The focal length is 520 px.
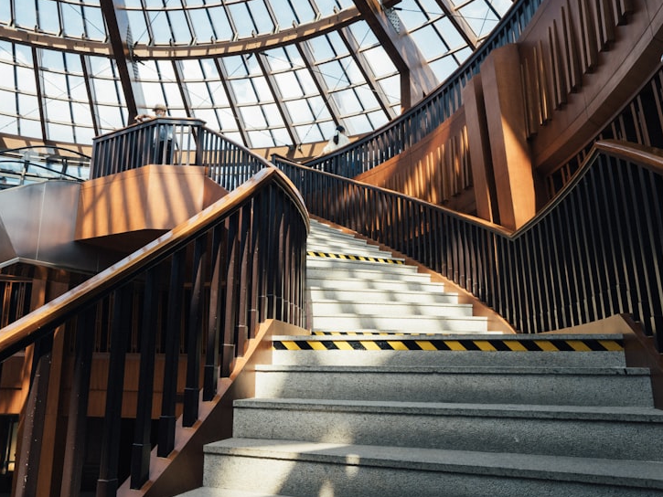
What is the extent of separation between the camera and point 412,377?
2307 millimetres

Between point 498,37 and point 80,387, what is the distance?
6698 mm

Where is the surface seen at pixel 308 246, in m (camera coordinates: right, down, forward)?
(-0.30, -0.03, 6.71)

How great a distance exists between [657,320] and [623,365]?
350mm

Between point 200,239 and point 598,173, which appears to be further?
point 598,173

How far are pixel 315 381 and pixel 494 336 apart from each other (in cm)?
94

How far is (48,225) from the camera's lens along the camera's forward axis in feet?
21.8

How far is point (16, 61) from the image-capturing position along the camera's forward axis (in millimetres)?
16462

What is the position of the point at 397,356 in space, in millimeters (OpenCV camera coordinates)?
(318, 529, 2547)

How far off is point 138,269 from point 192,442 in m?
0.71

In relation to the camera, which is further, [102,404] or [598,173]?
[102,404]

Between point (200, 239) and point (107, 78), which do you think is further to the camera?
point (107, 78)

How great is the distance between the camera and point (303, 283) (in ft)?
11.9

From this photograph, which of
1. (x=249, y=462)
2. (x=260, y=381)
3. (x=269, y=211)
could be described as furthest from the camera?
(x=269, y=211)

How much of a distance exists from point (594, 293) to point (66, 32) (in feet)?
57.9

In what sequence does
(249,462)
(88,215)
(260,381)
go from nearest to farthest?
(249,462), (260,381), (88,215)

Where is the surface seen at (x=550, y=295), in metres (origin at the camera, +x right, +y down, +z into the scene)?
(1.63, 0.35, 3.97)

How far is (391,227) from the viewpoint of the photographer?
7.51 m

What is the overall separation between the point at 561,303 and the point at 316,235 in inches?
167

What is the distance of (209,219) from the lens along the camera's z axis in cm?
216

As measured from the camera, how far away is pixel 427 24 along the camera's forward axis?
13.7 m

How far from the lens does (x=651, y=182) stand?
7.01ft

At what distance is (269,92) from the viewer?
56.5 feet
